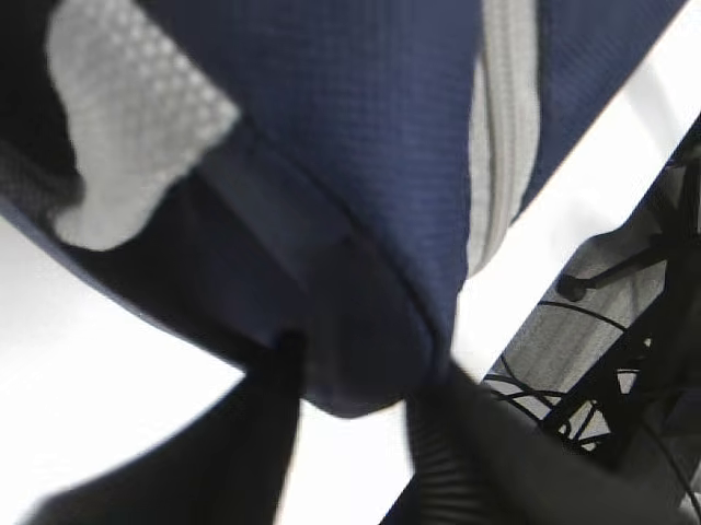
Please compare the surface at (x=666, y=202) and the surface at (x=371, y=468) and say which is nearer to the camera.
surface at (x=371, y=468)
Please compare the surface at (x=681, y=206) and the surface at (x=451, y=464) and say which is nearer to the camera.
surface at (x=451, y=464)
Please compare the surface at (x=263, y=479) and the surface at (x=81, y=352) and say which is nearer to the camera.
surface at (x=263, y=479)
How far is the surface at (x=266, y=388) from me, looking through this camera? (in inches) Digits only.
3.5
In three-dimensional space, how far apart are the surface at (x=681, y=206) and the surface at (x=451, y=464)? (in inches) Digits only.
77.9
